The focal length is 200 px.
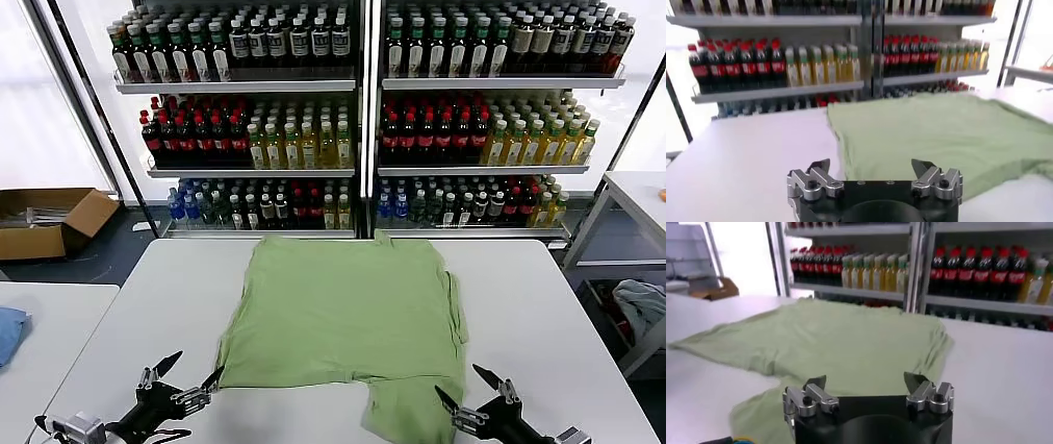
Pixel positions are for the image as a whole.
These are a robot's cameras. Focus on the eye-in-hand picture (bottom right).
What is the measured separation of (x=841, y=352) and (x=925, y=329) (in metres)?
0.173

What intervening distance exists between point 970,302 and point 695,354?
2.440 ft

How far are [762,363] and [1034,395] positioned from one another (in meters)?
0.395

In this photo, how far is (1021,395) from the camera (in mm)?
255

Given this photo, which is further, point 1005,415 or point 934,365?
point 934,365

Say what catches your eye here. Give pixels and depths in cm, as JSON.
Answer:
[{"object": "shirt", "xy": [848, 336], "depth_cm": 39.3}]

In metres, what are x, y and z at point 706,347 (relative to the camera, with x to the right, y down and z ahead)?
(-0.293, 0.023, 0.375)

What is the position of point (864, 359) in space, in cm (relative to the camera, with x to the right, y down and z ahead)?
(0.5, 4.0, 33.5)

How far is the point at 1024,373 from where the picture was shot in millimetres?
286

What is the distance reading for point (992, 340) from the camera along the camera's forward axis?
1.161 feet

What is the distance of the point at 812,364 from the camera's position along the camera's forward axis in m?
0.329

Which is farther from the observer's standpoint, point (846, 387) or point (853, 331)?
point (853, 331)

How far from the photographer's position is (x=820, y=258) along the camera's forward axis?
2.981 ft

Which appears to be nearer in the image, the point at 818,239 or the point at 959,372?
the point at 959,372

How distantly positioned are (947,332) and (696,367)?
0.452 meters

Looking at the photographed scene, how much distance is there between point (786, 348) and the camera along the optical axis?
36.7 centimetres

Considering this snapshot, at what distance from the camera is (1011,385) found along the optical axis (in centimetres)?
26.9

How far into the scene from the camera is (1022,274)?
61.4cm
